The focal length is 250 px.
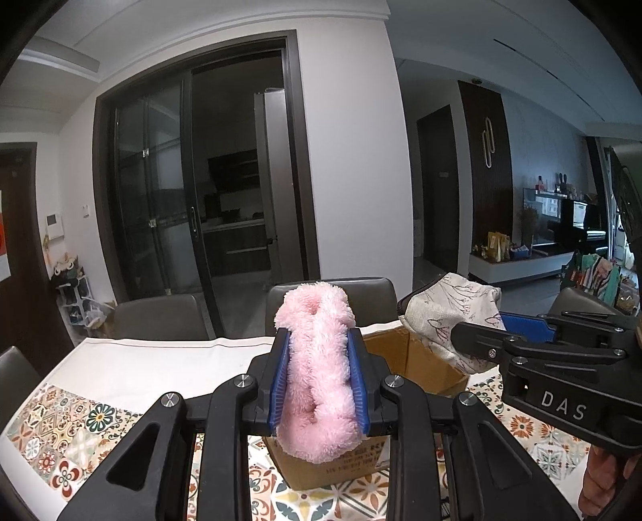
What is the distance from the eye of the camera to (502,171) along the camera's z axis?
195.2 cm

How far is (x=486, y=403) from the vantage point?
316mm

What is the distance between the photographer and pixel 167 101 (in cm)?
111.4

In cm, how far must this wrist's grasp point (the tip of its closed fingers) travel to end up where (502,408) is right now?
41.2

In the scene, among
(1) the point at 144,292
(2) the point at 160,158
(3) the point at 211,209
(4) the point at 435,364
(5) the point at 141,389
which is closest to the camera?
(4) the point at 435,364

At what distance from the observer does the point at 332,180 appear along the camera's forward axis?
1277 millimetres

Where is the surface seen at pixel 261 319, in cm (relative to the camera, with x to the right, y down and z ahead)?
(-50.5, 41.7, 214.2)

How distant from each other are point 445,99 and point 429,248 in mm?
2058

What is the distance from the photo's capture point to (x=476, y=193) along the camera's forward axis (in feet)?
6.722

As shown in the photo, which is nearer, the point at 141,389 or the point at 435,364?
the point at 435,364

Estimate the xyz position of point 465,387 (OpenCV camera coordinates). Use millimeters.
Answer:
(166, 130, 222)

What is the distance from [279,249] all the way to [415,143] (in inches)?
109.17

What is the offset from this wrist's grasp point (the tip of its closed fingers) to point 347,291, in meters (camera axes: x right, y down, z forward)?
(0.080, 0.016, 0.539)

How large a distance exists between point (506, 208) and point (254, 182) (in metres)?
3.235

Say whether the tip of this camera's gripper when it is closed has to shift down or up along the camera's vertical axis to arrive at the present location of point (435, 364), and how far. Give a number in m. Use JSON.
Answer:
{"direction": "down", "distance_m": 0.089}

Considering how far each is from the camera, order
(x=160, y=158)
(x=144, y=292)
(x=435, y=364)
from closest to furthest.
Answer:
(x=435, y=364) < (x=160, y=158) < (x=144, y=292)

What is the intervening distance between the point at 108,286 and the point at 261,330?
1308 millimetres

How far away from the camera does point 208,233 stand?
3.171 m

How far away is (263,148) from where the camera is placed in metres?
1.427

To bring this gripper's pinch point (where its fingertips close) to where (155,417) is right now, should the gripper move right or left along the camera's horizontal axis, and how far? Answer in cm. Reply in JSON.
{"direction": "left", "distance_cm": 4.9}

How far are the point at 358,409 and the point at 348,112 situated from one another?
1.435 metres

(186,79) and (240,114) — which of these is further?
(240,114)

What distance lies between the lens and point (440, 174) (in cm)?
262.9

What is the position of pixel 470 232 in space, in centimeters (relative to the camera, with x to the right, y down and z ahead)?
(160.2, -42.7, 223.3)

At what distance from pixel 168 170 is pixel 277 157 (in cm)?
72.0

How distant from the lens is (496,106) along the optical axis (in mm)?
1716

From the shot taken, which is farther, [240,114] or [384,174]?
[240,114]
